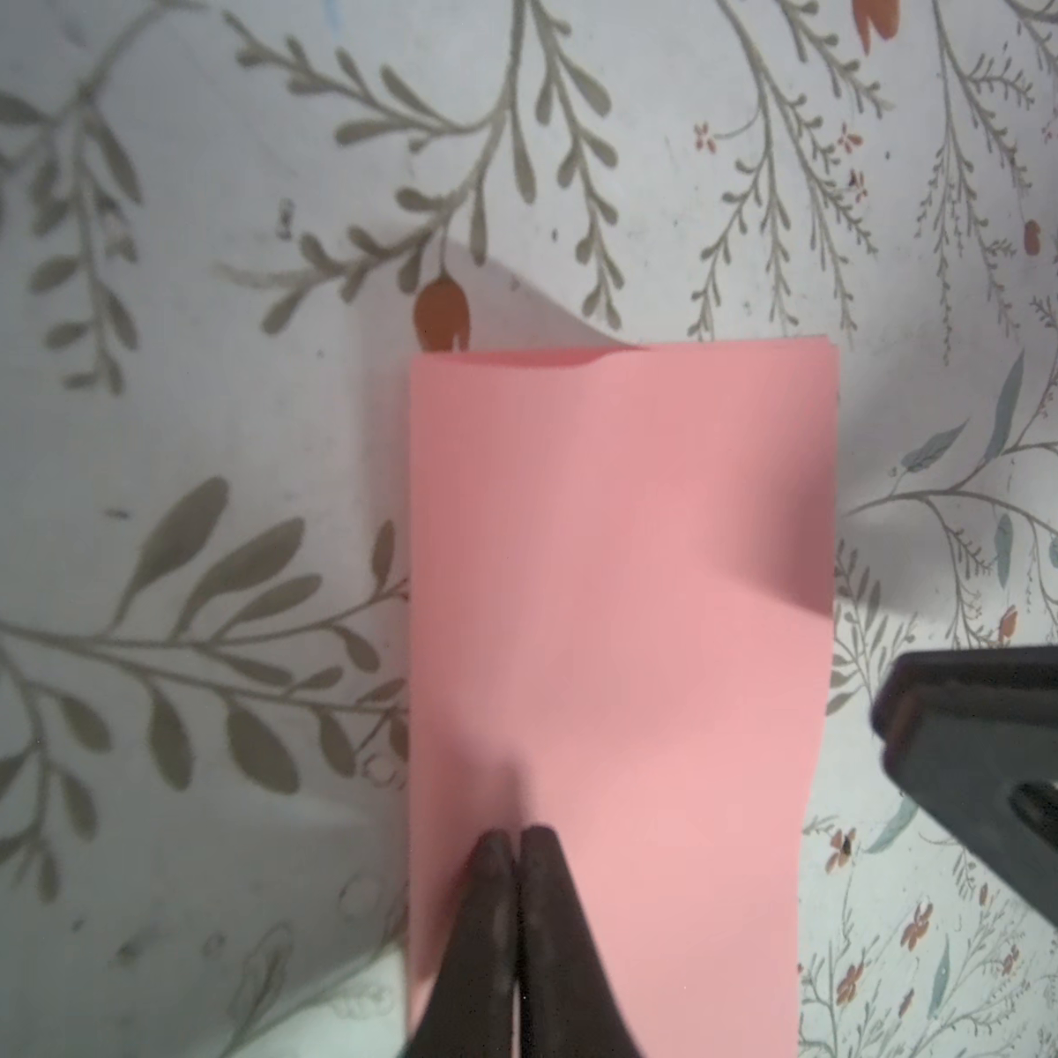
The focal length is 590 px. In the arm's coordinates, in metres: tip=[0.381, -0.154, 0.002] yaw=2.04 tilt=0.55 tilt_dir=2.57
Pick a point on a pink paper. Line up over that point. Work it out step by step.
Pink paper: pixel (622, 479)
Where the gripper would land: (505, 847)
Gap right in the image ≈ 0.022 m
Gap up in the image ≈ 0.056 m
Image right, in the arm's axes = (cos(yaw), sin(yaw)) = (cos(2.04), sin(2.04)) = (-0.452, 0.892)
Image up, in the arm's axes = (-sin(yaw), cos(yaw)) = (-0.892, -0.452)
Move = gap right * image right + gap up * image up = 0.022 * (-0.452, 0.892) + 0.056 * (-0.892, -0.452) = (-0.060, -0.006) m
Goal = tip + move = (0.381, -0.154) + (-0.060, -0.006) = (0.321, -0.160) m
Distance to move = sqrt((-0.060)^2 + (-0.006)^2) = 0.060 m
Lined up before the move (within 0.02 m)? 0.060 >= 0.02, so no
